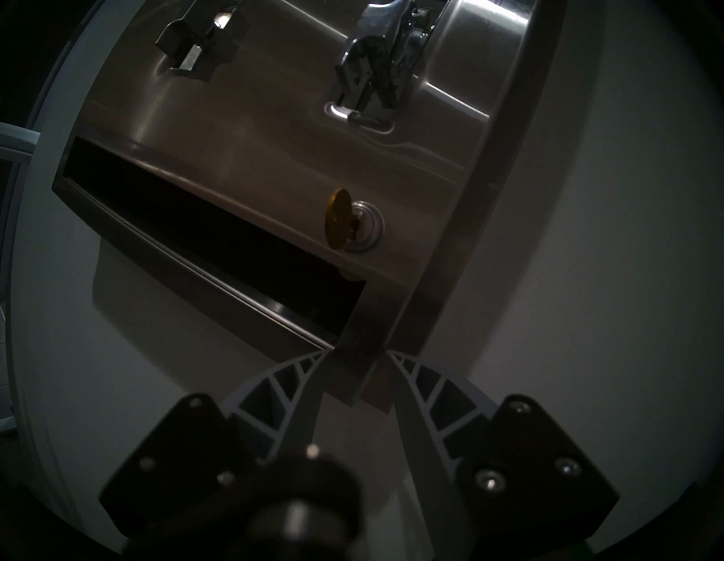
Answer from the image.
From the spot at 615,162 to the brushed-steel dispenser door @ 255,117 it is 22cm.
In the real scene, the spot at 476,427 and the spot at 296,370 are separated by 6cm, point to point.
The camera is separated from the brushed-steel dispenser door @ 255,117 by 14cm.
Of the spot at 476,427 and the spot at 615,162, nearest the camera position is the spot at 476,427.
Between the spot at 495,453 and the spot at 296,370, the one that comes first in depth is the spot at 495,453.
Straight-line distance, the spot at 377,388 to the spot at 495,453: 11cm.
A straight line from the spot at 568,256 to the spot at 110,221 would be 28cm long.
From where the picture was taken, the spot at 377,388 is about 16cm away.
